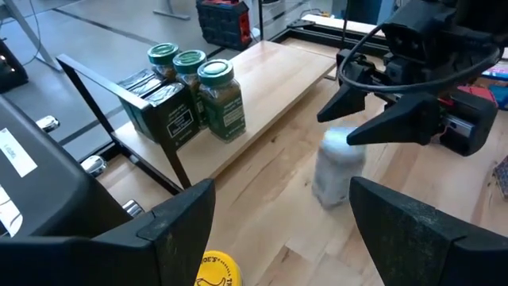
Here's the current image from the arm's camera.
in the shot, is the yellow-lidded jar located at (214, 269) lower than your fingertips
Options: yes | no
yes
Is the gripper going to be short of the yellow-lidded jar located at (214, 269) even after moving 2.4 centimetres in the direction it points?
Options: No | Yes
Yes
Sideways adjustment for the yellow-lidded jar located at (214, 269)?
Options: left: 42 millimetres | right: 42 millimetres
left: 42 millimetres
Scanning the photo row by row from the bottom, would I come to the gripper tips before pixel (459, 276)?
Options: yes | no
no
